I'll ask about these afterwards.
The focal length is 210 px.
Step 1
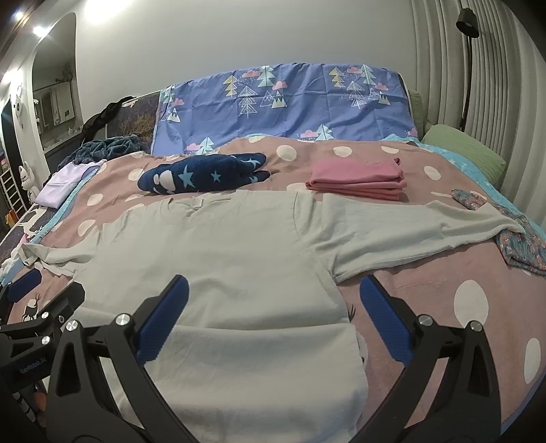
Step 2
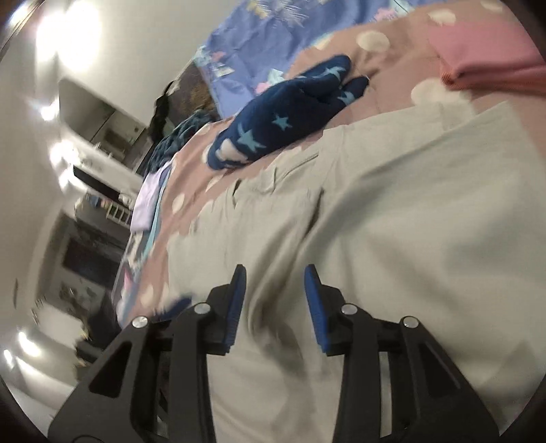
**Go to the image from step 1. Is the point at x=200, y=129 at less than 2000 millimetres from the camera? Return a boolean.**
True

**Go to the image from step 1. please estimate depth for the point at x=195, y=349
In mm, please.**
166 millimetres

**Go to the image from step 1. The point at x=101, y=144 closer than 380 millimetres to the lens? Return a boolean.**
False

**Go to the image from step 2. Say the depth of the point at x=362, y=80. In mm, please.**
272 millimetres

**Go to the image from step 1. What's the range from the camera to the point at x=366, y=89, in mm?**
914 millimetres

